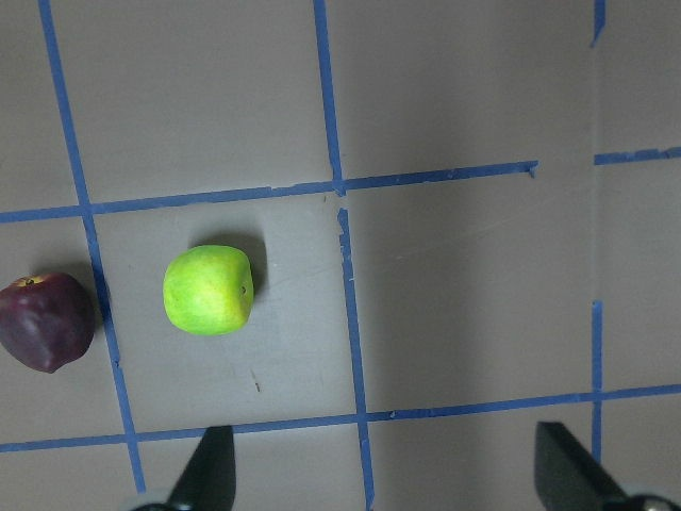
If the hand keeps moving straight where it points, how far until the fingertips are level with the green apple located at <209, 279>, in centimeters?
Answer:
approximately 24.7 cm
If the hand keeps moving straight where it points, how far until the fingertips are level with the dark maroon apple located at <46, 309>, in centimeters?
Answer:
approximately 26.0 cm
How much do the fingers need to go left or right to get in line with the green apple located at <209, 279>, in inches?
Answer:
4.9 in to the left
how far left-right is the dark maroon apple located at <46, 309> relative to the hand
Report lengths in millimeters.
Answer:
269 mm to the left
